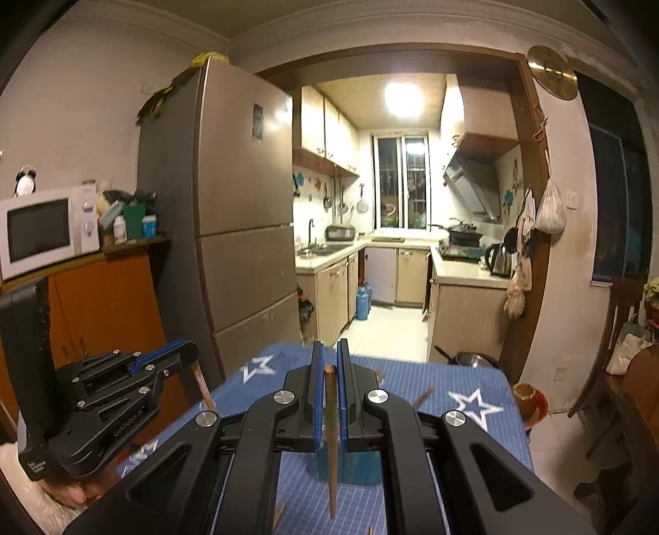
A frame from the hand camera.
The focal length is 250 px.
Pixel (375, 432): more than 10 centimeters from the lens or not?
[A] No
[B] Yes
[A] No
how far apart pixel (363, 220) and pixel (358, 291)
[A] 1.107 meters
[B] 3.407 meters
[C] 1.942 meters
[A] 1.107 meters
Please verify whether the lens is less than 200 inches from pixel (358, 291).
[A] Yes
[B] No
[A] Yes
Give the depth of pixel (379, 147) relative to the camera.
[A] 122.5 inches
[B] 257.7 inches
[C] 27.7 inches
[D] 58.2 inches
[A] 122.5 inches
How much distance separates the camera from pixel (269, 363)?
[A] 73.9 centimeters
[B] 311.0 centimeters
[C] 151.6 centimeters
[A] 73.9 centimeters
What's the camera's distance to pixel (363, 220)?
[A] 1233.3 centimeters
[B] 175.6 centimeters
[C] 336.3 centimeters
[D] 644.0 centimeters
[C] 336.3 centimeters
